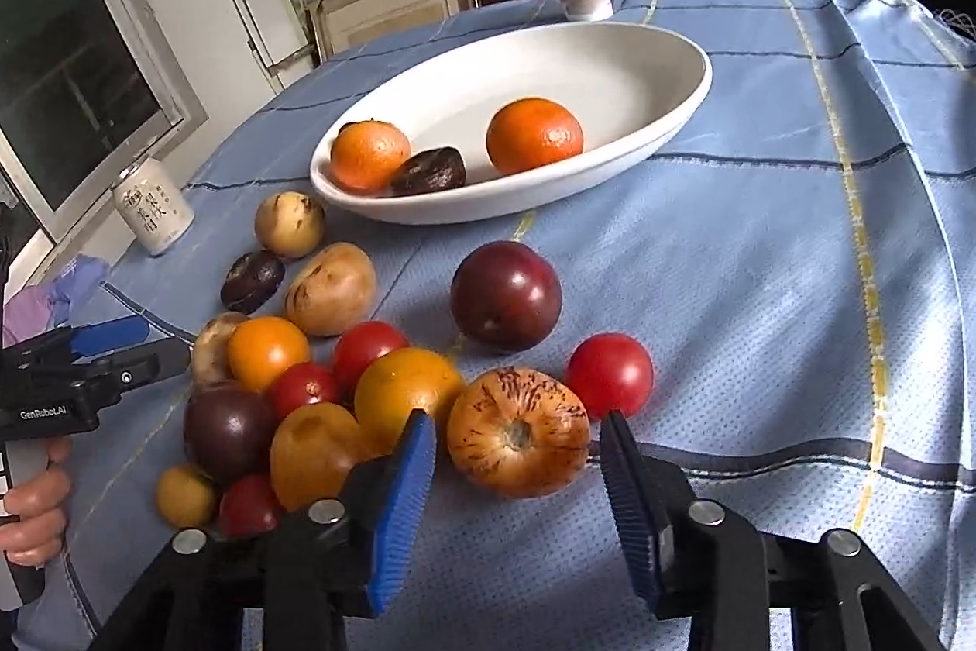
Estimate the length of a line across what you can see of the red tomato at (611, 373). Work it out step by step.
True size ≈ 2.8 cm
Edge pixels: (586, 339), (639, 412)
Apparent size = √((639 − 586)² + (412 − 339)²) = 90 px
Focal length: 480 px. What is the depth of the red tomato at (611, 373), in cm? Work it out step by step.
Distance from the camera = focal length × true size ÷ apparent size = 480 × 2.8 ÷ 90 = 14.9 cm
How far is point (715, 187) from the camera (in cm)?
21.3
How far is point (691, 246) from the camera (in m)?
0.19
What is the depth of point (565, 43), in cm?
34.5
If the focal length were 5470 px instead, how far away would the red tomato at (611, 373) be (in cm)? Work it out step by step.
Distance from the camera = focal length × true size ÷ apparent size = 5470 × 2.8 ÷ 90 = 170.2 cm
